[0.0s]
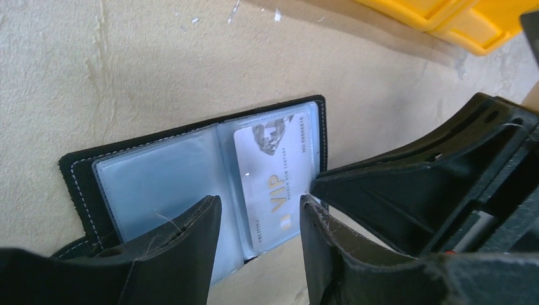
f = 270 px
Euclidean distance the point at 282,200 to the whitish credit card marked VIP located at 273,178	0.019 meters
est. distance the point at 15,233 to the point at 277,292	0.174 meters
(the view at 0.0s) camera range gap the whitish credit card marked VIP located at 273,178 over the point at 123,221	0.043 meters
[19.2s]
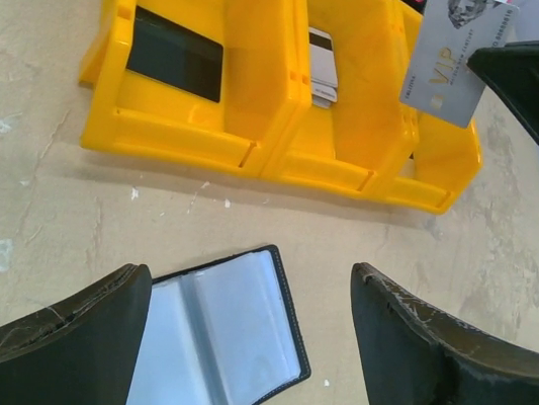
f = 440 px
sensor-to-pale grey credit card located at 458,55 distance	0.276 meters
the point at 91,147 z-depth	0.244 meters
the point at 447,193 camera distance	0.436 meters
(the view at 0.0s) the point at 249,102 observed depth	0.169 meters
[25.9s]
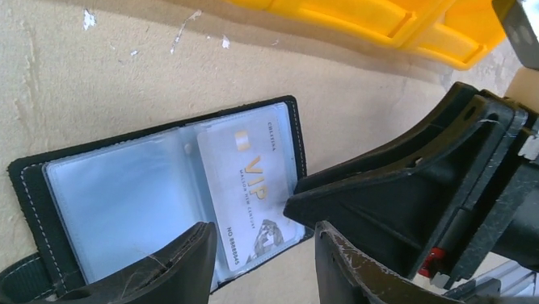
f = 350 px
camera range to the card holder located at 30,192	0.148 meters
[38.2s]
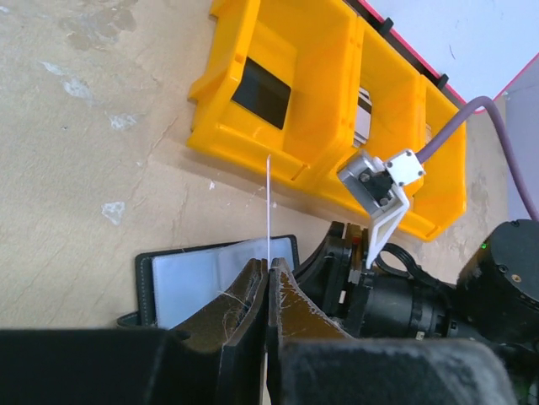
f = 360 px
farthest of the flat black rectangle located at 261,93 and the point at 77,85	the flat black rectangle located at 261,93
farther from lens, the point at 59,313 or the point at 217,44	the point at 217,44
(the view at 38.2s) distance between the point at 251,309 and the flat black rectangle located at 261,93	0.307 meters
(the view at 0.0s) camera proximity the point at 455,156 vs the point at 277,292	the point at 455,156
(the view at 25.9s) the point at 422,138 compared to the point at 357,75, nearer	the point at 422,138
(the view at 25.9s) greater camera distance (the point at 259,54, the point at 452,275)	the point at 259,54
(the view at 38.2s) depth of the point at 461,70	0.565 meters
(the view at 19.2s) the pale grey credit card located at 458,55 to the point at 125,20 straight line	0.202 meters
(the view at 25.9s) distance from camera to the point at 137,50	0.176 meters
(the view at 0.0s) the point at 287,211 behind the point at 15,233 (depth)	0.076 meters
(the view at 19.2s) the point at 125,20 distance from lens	0.215 meters
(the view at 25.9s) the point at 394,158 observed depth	0.198 meters
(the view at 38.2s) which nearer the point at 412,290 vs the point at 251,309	the point at 251,309
